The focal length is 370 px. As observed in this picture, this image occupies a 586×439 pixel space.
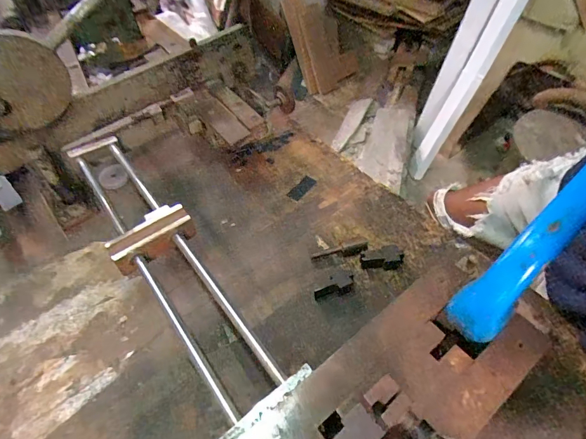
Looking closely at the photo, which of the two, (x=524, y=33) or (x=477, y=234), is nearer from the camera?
(x=477, y=234)

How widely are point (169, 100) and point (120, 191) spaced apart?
0.18 meters

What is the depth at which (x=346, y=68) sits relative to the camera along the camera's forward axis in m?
2.21

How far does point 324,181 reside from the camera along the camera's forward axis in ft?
2.01

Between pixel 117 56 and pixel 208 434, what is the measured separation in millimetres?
882

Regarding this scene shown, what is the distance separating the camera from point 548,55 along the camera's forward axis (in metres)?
1.29

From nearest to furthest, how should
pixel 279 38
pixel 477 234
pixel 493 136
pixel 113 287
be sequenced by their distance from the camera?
pixel 113 287, pixel 477 234, pixel 493 136, pixel 279 38

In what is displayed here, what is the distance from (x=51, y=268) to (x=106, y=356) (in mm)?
177

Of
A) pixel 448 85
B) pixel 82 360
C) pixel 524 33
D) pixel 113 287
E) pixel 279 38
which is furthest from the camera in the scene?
pixel 279 38

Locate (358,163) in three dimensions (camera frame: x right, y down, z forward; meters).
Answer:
(0.269, -0.231, 1.532)

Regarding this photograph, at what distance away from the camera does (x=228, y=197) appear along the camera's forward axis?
23.72 inches

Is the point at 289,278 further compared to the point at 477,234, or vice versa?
the point at 477,234

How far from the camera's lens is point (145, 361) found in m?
0.45

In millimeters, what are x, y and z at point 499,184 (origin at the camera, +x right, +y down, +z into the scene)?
(339, -59, 619)

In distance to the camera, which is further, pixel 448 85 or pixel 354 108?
pixel 354 108

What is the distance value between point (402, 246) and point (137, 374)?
0.37m

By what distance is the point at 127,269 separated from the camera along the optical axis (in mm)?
431

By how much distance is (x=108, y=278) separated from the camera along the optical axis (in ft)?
1.71

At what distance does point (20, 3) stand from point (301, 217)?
0.80 metres

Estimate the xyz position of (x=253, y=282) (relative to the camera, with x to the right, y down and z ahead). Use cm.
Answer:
(-5.4, 8.4, 50.7)

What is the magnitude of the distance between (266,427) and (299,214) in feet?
1.07

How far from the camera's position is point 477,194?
0.66 metres

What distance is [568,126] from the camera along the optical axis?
1.18 m
